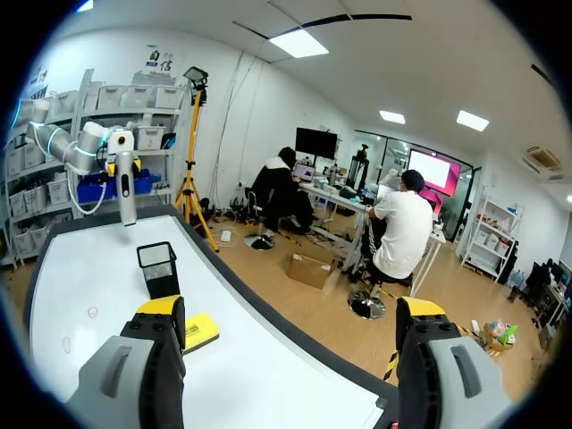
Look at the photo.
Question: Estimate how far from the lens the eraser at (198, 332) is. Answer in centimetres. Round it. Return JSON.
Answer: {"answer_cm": 24}

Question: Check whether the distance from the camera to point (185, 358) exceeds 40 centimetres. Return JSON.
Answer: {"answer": false}

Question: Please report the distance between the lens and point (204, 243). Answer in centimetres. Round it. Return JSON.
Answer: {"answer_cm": 55}

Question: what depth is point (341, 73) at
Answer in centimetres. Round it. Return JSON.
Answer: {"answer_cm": 252}

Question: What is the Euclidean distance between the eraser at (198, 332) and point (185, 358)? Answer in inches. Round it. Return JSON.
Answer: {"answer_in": 2}

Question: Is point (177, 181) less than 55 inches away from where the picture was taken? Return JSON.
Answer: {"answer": false}

